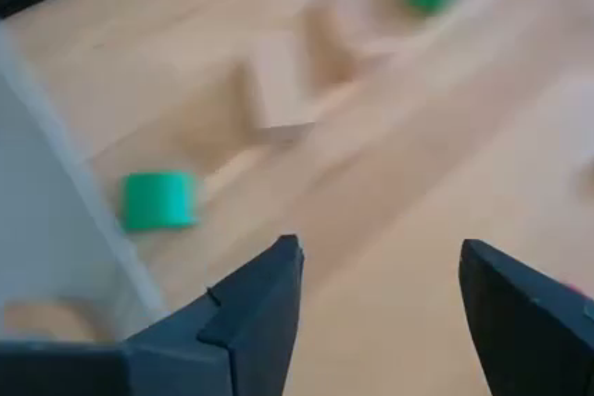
I need to center on the wood block @ (x=38, y=321). Shift left or right? Format: JSON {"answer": "left"}
How far must the end effector move forward until its tips are level with the green block @ (x=157, y=200) in m? Format: JSON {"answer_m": 0.131}
How far is the wood block @ (x=38, y=321) from the tool's pointing line, up or down, in the wrist camera image in m? Format: JSON Use signs: + is down. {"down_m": 0.081}
left or right of the gripper, the green block @ (x=157, y=200)? Format: JSON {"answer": "left"}
find the forward offset of the wood block @ (x=38, y=321) from the fingertips along the tool axis
Give it in m. Format: JSON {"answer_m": 0.082}
